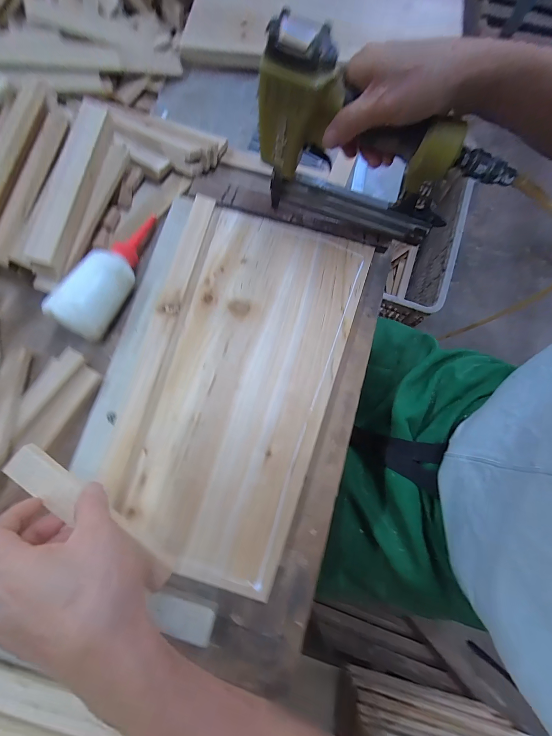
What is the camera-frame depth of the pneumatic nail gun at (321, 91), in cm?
30.5
